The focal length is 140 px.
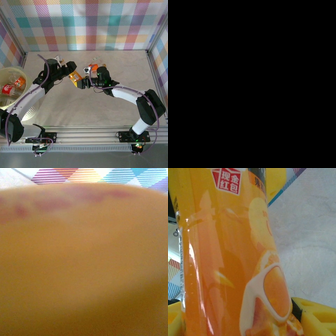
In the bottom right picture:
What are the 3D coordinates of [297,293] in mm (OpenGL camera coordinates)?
(95, -88, -292)

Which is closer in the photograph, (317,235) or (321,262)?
(321,262)

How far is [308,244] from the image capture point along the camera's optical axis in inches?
13.59

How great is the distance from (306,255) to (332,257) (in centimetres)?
5.6

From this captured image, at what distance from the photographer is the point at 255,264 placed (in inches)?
2.44

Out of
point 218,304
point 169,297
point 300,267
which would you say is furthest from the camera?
point 169,297

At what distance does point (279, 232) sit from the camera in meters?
0.443

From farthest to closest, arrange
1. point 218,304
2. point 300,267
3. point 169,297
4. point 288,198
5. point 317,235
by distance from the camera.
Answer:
1. point 169,297
2. point 288,198
3. point 317,235
4. point 300,267
5. point 218,304

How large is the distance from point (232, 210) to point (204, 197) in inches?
0.53

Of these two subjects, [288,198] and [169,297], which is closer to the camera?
[288,198]

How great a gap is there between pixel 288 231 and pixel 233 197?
37.7 cm

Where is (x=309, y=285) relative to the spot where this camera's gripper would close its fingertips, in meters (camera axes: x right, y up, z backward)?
(0.120, -0.034, -0.194)

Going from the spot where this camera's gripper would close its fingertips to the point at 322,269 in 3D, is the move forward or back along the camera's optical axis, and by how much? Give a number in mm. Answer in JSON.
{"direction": "forward", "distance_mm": 196}

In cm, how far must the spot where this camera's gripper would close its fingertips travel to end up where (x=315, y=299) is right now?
21.8

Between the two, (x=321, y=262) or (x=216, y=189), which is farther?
(x=321, y=262)

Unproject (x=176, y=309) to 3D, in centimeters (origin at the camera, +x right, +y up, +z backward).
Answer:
(-4.1, -3.1, -7.1)

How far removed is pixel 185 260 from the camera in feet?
0.191

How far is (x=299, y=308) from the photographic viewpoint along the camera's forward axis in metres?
0.075

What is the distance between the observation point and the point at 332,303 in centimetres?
24.3

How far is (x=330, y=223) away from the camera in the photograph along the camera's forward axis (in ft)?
1.108

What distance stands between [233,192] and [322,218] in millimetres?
362

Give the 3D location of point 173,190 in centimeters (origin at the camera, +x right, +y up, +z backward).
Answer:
(-3.8, 3.0, -6.4)

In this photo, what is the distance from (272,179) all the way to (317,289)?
234 mm

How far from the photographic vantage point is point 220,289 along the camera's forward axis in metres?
0.053

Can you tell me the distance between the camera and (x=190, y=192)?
2.36 inches

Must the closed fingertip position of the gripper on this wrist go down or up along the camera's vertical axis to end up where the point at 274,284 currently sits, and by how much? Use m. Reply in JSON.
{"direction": "up", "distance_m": 0.020}

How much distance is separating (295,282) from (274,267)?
0.264 m
